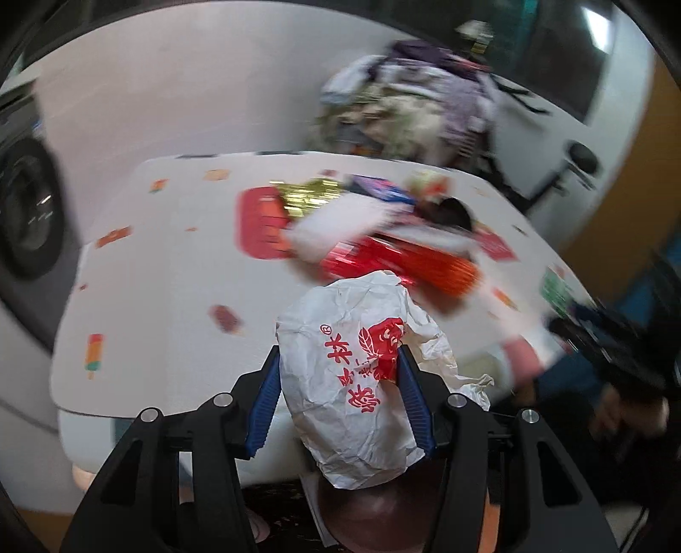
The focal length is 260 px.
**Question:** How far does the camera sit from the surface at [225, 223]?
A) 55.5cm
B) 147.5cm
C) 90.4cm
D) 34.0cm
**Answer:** D

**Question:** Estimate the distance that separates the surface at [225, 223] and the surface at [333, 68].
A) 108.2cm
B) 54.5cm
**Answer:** A

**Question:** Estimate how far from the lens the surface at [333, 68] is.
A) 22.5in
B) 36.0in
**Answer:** B

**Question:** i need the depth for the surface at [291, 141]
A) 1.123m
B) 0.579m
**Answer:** A

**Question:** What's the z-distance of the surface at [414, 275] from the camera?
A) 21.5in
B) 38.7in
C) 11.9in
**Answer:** C

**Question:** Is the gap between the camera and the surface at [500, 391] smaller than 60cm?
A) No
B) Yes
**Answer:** B

